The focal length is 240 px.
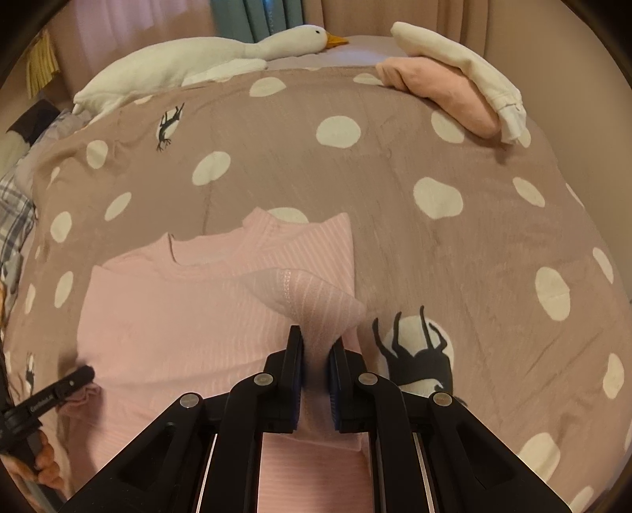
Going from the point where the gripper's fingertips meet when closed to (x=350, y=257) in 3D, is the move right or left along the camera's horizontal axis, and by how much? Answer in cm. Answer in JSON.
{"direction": "right", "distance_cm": 2.8}

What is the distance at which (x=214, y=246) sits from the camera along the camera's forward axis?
0.248 meters

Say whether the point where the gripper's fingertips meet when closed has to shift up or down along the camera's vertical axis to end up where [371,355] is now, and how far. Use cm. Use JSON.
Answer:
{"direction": "down", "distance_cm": 2.9}

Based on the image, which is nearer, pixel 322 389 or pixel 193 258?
pixel 322 389

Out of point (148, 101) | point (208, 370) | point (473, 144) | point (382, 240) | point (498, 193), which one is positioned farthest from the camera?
point (148, 101)

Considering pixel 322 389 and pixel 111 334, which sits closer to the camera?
pixel 322 389

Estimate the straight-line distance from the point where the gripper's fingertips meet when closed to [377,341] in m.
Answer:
0.075

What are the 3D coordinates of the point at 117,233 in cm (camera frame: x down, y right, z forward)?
(-6.0, -31.2, 28.8)

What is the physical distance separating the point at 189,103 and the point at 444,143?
46.9cm

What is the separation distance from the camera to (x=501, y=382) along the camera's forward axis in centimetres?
15.0

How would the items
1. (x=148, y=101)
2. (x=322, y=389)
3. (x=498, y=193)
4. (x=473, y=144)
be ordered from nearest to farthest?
1. (x=322, y=389)
2. (x=498, y=193)
3. (x=473, y=144)
4. (x=148, y=101)

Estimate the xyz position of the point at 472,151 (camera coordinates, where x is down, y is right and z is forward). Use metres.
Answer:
(-0.197, 0.257, 0.304)

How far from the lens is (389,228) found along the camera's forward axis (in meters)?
0.241

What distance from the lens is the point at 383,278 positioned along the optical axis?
0.212 metres

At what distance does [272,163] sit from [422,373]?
306mm

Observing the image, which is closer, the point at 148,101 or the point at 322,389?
the point at 322,389

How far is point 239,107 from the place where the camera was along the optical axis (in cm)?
33.8

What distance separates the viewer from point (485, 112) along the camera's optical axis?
25.0cm

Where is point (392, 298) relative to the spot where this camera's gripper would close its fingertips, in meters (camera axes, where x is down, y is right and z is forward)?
(-0.013, 0.065, 0.072)

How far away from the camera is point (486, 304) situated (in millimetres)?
189

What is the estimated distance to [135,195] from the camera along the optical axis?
0.326 metres

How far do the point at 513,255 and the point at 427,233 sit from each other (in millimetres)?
114

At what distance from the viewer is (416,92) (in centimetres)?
30.7

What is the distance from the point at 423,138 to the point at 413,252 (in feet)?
0.716

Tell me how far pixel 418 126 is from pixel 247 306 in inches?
14.20

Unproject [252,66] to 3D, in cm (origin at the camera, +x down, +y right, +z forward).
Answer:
(-49.7, -15.3, 41.9)

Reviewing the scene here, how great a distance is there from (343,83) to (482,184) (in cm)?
30.5
